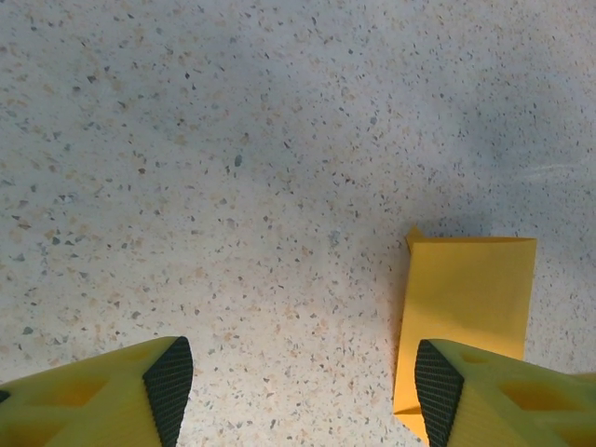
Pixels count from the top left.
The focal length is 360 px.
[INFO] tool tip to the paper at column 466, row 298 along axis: 9.9 centimetres
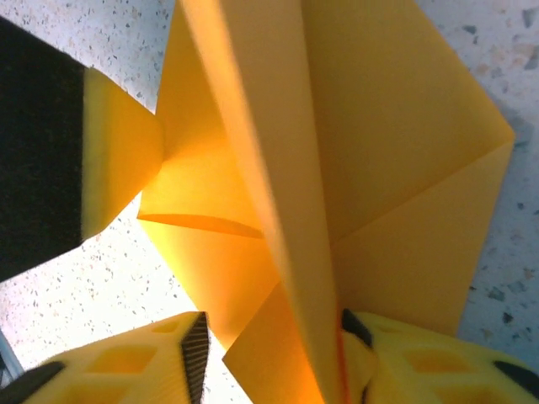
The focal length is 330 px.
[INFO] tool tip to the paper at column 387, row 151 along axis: 1.4 centimetres
